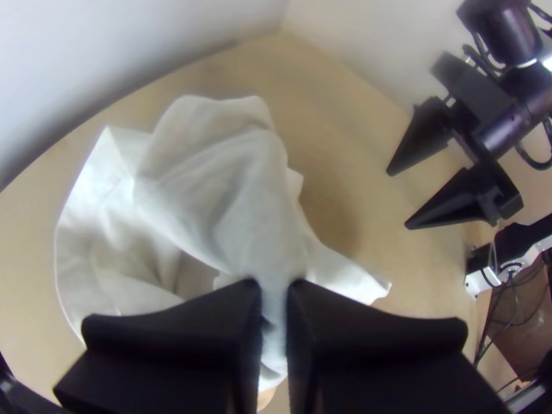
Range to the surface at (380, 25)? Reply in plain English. Maybe 66.9cm.
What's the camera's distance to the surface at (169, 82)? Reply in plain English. That's 39.2cm.
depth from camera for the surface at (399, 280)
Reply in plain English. Estimated at 34.4cm.
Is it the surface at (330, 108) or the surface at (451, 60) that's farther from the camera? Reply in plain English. The surface at (330, 108) is farther.
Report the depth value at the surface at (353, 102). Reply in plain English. I'd say 50.8cm.
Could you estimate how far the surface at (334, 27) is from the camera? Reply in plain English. 76.6cm or so.
